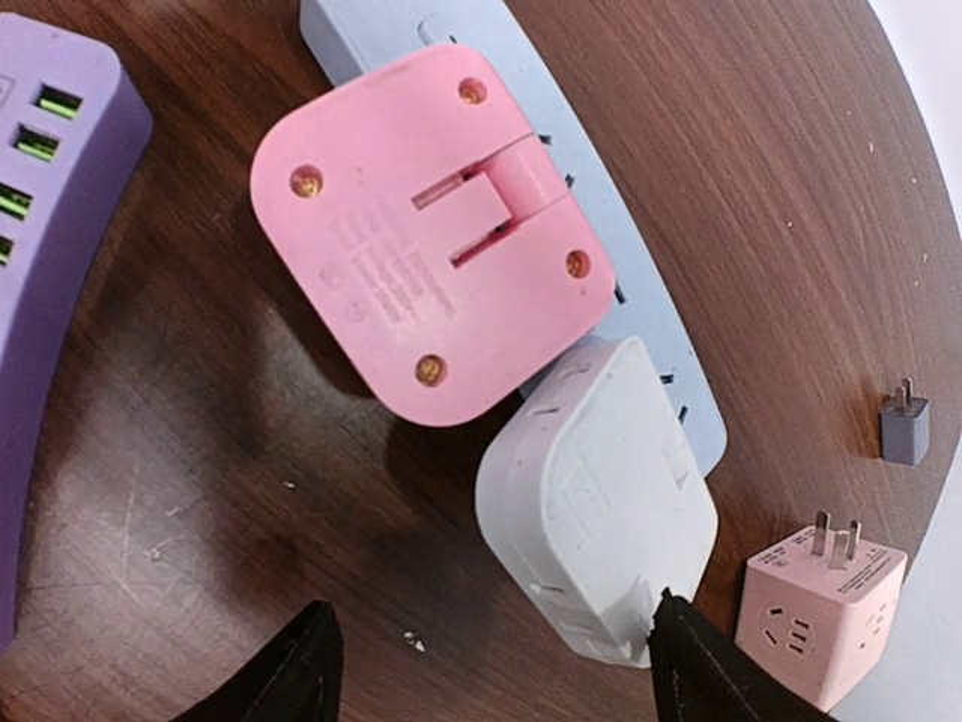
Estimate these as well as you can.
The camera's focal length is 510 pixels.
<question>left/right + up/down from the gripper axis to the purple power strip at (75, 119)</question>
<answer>8 cm left / 10 cm up</answer>
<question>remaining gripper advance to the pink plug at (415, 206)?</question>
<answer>3 cm</answer>
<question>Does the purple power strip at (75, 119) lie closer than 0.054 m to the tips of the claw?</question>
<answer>no</answer>
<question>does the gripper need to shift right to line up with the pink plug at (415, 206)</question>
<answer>no</answer>
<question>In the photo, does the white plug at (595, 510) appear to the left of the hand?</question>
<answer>no</answer>
